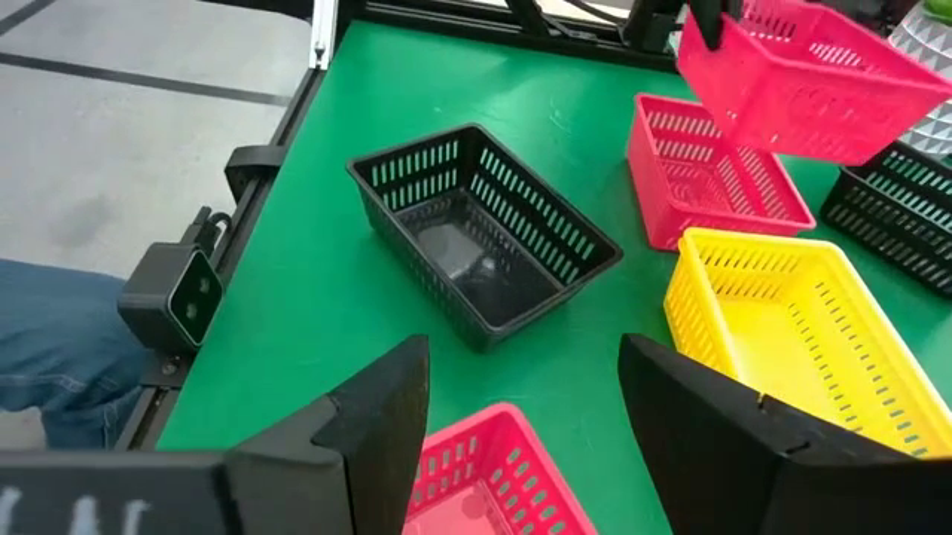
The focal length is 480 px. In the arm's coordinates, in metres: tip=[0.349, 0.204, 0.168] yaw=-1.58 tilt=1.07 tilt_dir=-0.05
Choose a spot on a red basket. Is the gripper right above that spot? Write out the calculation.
Red basket: at (811, 91)
Spot straight below the gripper: (475, 528)
Error right in the image ≈ 0.180 m
Error up in the image ≈ 0.199 m
Image right, in the arm's axes = (cos(yaw), sin(yaw)) = (cos(-1.58), sin(-1.58)) = (-0.009, -1.000)
Image up, in the arm's axes = (-sin(yaw), cos(yaw)) = (1.000, -0.009)
Move = error right · image right + error up · image up = 0.180 · (-0.009, -1.000) + 0.199 · (1.000, -0.009) = (0.197, -0.182) m
New position = tip + move = (0.349, 0.204) + (0.197, -0.182) = (0.546, 0.022) m
Length of the move = √(0.197² + (-0.182)²) = 0.268 m
Lined up (within 0.02 m)? 0.268 ≥ 0.02, so no
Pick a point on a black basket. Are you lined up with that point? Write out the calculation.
Black basket: at (500, 250)
Spot straight below the gripper: (475, 528)
Error right in the image ≈ 0.015 m
Error up in the image ≈ 0.181 m
Image right, in the arm's axes = (cos(yaw), sin(yaw)) = (cos(-1.58), sin(-1.58)) = (-0.009, -1.000)
Image up, in the arm's axes = (-sin(yaw), cos(yaw)) = (1.000, -0.009)
Move = error right · image right + error up · image up = 0.015 · (-0.009, -1.000) + 0.181 · (1.000, -0.009) = (0.181, -0.017) m
New position = tip + move = (0.349, 0.204) + (0.181, -0.017) = (0.530, 0.187) m
Length of the move = √(0.181² + (-0.017)²) = 0.182 m
Lined up (within 0.02 m)? 0.182 ≥ 0.02, so no
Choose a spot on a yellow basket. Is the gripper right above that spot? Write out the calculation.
Yellow basket: at (778, 320)
Spot straight below the gripper: (475, 528)
Error right in the image ≈ 0.212 m
Error up in the image ≈ 0.138 m
Image right, in the arm's axes = (cos(yaw), sin(yaw)) = (cos(-1.58), sin(-1.58)) = (-0.009, -1.000)
Image up, in the arm's axes = (-sin(yaw), cos(yaw)) = (1.000, -0.009)
Move = error right · image right + error up · image up = 0.212 · (-0.009, -1.000) + 0.138 · (1.000, -0.009) = (0.136, -0.213) m
New position = tip + move = (0.349, 0.204) + (0.136, -0.213) = (0.485, -0.009) m
Length of the move = √(0.136² + (-0.213)²) = 0.253 m
Lined up (within 0.02 m)? 0.253 ≥ 0.02, so no
